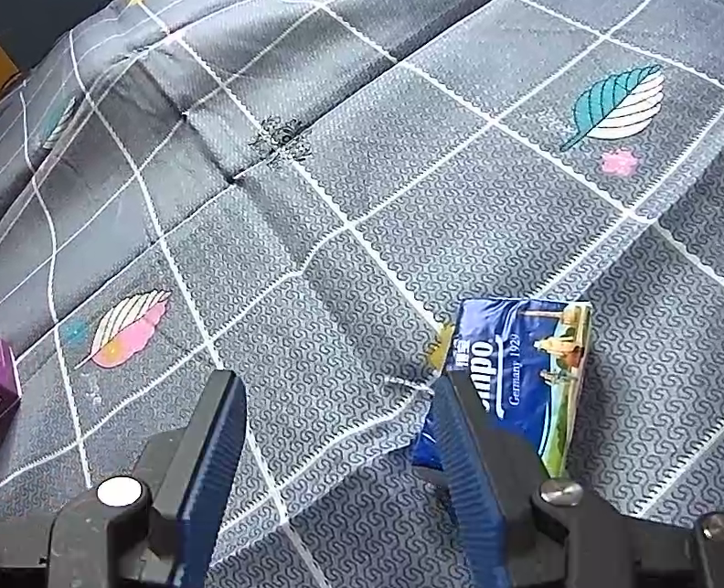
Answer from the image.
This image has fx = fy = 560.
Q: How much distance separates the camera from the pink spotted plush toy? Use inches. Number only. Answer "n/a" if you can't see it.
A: n/a
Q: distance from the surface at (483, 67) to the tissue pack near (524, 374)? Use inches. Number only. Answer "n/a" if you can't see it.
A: 9.0
